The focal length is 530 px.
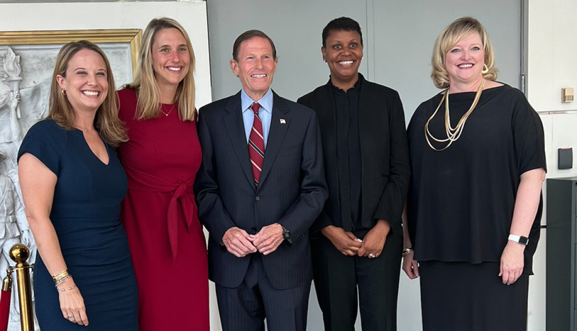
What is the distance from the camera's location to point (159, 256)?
238 centimetres

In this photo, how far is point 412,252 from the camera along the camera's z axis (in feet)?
9.46

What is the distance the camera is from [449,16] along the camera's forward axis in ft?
13.0

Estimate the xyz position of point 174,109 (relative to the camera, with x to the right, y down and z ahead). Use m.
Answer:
(-0.54, -0.27, 2.53)

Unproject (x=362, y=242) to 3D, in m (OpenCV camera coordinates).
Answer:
(0.37, 0.39, 2.66)

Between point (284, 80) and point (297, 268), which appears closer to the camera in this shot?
point (297, 268)

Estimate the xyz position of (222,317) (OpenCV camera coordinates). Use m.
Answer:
(-0.32, 0.72, 2.53)

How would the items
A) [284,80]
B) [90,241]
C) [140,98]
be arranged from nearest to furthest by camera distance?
1. [90,241]
2. [140,98]
3. [284,80]

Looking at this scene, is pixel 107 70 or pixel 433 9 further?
pixel 433 9

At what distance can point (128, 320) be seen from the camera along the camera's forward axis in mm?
2207

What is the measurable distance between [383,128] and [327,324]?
1.07 m

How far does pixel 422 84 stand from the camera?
397 centimetres

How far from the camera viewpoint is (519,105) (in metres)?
2.39

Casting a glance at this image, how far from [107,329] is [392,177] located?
4.95ft

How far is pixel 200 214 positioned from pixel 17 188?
4.73 feet

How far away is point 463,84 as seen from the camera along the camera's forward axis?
2.52 m

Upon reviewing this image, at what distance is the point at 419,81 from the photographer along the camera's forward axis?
396 centimetres

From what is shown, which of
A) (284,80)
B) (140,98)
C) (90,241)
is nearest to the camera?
(90,241)

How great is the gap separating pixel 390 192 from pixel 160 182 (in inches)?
44.5

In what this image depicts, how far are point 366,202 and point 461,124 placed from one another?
0.60 metres

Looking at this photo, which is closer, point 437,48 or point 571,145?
point 437,48

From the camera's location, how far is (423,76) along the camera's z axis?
3965mm

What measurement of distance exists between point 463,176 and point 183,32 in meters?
1.49
